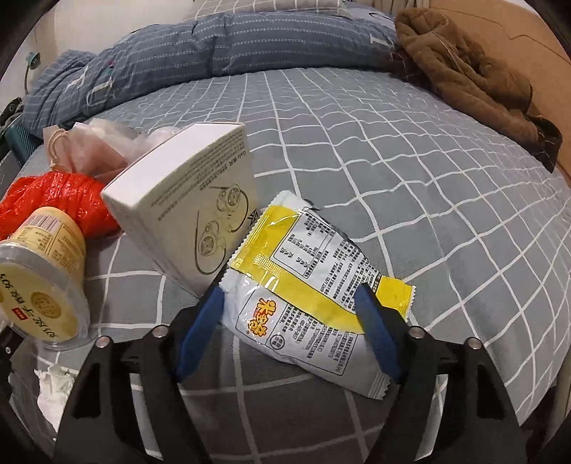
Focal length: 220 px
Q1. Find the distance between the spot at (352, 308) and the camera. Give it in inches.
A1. 3.9 inches

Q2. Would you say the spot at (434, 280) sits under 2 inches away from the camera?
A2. no

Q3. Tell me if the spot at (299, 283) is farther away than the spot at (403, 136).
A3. no

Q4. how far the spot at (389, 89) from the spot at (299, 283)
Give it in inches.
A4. 21.5 inches

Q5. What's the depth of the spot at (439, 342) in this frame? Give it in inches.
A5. 2.5 inches

